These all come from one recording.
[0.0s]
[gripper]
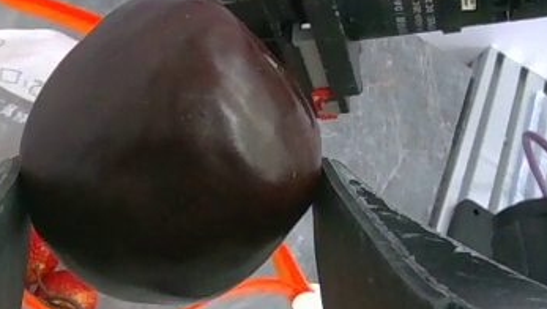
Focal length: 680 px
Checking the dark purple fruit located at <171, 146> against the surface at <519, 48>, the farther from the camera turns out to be the surface at <519, 48>.
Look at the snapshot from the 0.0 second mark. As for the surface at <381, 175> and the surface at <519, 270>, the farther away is the surface at <381, 175>.
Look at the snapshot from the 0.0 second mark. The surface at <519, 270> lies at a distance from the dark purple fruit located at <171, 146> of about 40.1 cm.
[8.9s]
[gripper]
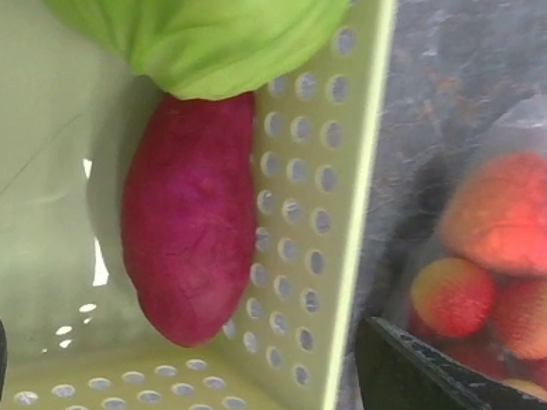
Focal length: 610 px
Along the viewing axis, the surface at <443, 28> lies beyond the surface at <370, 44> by 13.4 cm.
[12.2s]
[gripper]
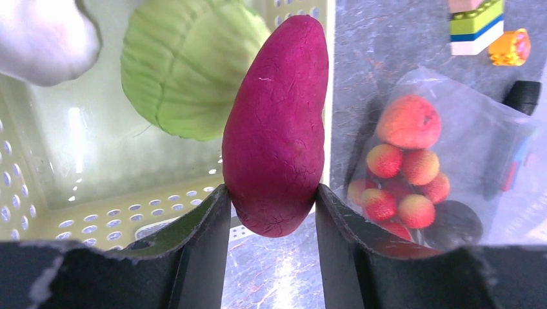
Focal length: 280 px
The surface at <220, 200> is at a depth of 11.7 cm.
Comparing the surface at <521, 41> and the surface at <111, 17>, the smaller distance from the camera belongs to the surface at <111, 17>.
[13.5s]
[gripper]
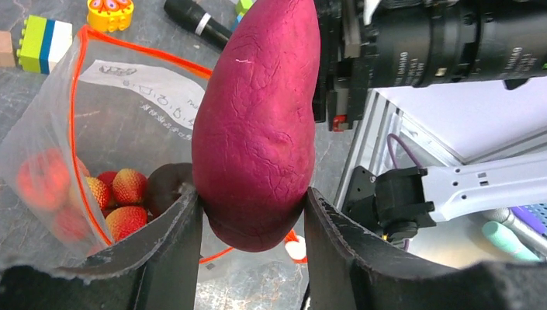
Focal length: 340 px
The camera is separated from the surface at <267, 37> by 11.4 cm.
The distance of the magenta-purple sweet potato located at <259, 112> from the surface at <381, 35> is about 10.5 cm.
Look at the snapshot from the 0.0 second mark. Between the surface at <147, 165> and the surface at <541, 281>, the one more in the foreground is the surface at <147, 165>.
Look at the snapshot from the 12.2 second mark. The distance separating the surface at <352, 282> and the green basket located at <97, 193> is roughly 21.7 cm.
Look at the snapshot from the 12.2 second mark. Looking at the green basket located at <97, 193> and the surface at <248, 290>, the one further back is the surface at <248, 290>.
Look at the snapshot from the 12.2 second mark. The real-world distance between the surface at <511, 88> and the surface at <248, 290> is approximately 55.4 cm.
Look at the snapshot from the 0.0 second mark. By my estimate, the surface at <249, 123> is 12.3 cm from the camera.
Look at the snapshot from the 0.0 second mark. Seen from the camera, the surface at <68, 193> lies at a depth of 12.3 cm.
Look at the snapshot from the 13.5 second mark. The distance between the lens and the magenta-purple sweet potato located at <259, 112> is 11.4 cm.
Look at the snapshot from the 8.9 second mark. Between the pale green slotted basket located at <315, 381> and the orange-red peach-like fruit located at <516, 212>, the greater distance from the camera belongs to the orange-red peach-like fruit.
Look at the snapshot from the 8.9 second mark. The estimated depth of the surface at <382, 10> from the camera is 19.3 cm.
